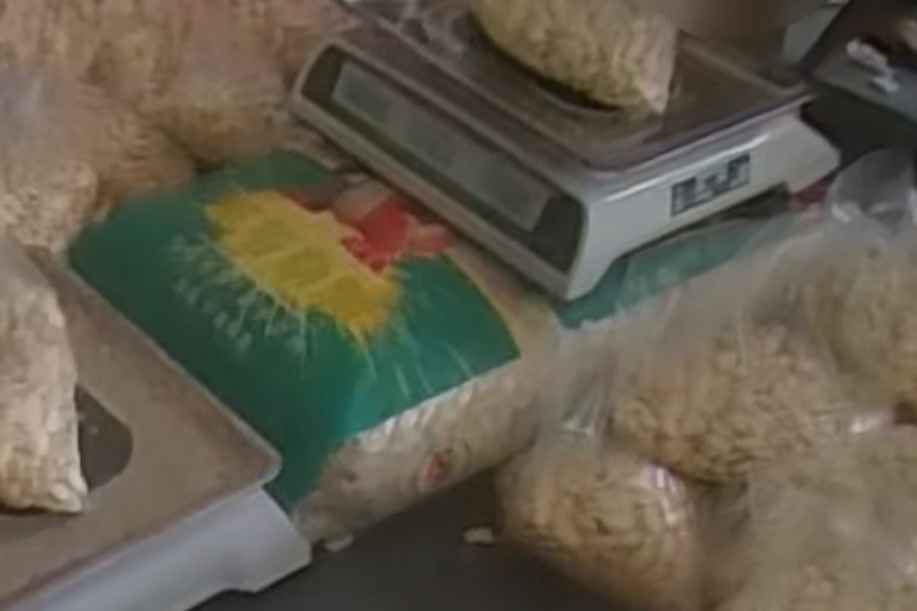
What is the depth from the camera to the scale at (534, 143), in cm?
114.5
